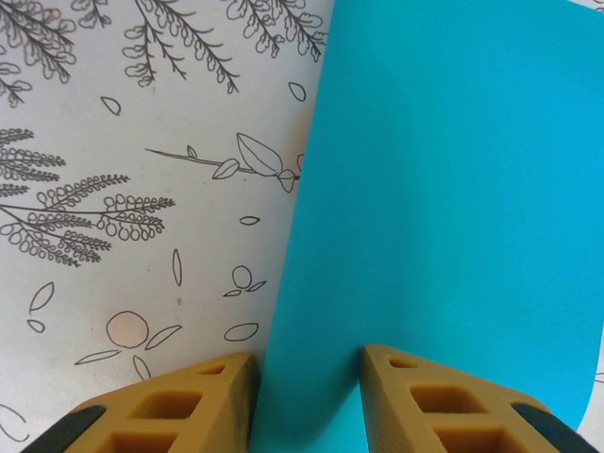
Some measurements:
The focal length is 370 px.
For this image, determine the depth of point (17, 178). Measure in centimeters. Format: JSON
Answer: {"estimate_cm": 7.3}
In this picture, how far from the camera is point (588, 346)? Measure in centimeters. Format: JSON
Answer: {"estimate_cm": 10.9}
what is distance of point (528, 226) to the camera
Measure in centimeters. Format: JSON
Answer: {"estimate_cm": 9.6}
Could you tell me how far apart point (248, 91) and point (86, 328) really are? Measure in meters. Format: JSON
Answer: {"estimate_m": 0.063}
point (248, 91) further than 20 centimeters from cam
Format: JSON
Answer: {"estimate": false}
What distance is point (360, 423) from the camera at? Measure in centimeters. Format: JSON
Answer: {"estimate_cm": 9.9}
